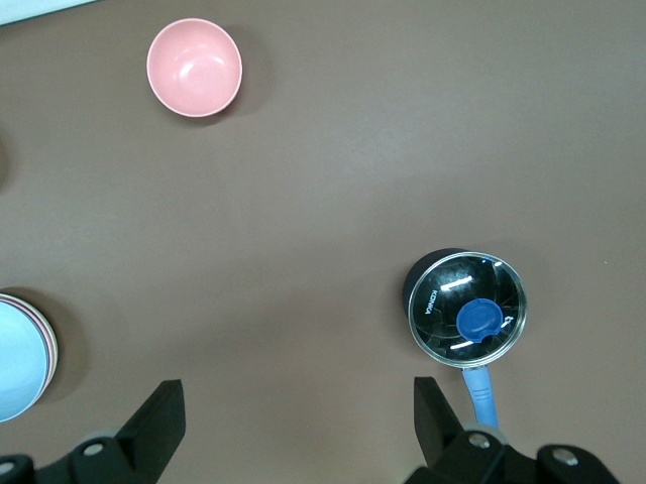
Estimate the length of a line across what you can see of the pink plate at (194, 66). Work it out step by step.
Physical size ≈ 13.9 cm
Opposite edges: (146, 67), (241, 67)
Size in pixels = 241 - 146 = 95 px
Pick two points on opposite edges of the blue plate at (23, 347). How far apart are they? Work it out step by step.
Physical size ≈ 14.9 cm
Opposite edges: (24, 314), (24, 411)
Size in pixels = 411 - 314 = 97 px
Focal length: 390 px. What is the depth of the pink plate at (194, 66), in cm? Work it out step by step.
Depth = focal length × physical size / size in pixels = 390 × 13.9 / 95 = 57.1 cm
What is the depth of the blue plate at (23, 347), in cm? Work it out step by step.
Depth = focal length × physical size / size in pixels = 390 × 14.9 / 97 = 59.9 cm
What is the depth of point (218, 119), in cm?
61.4
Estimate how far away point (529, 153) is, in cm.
61.3
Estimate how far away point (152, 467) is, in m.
0.12
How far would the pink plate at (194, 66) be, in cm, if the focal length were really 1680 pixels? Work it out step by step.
Depth = focal length × physical size / size in pixels = 1680 × 13.9 / 95 = 245.8 cm
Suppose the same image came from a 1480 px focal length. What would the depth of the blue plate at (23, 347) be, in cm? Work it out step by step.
Depth = focal length × physical size / size in pixels = 1480 × 14.9 / 97 = 227.3 cm
